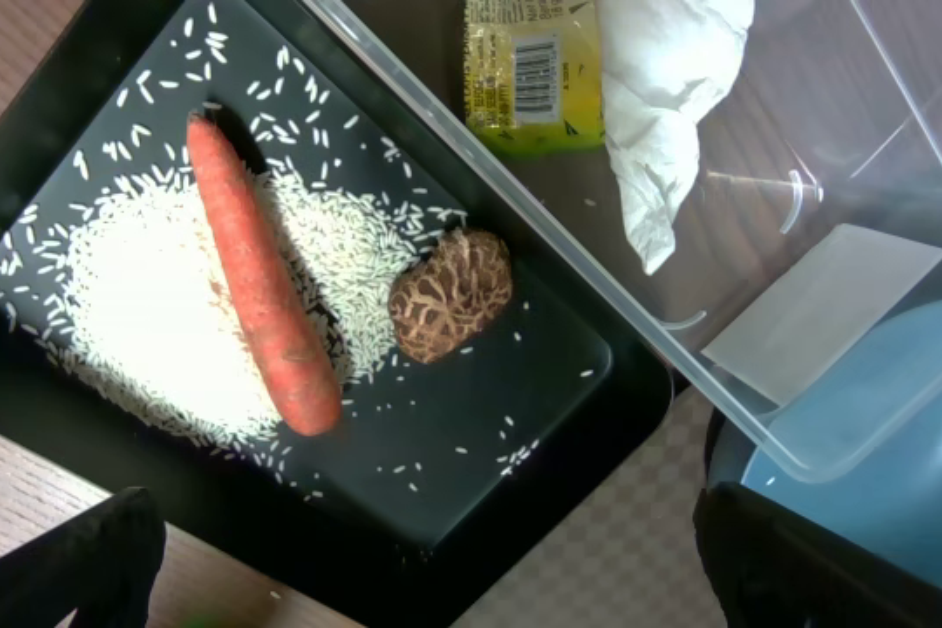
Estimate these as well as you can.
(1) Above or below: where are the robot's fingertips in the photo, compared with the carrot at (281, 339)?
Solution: Below.
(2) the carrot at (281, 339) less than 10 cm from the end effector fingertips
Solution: nope
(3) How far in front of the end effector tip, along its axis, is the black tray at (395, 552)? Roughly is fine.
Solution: Roughly 6 in.
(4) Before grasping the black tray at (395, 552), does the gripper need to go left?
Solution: yep
